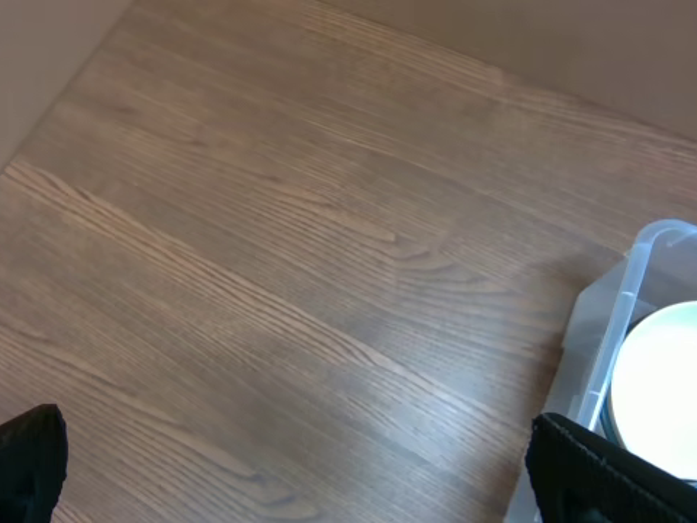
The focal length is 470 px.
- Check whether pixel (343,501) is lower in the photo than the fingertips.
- yes
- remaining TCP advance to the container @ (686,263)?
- 267 millimeters
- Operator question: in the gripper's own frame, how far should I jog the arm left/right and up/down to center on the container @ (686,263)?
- right by 308 millimeters, down by 93 millimeters
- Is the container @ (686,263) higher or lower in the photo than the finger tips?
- higher
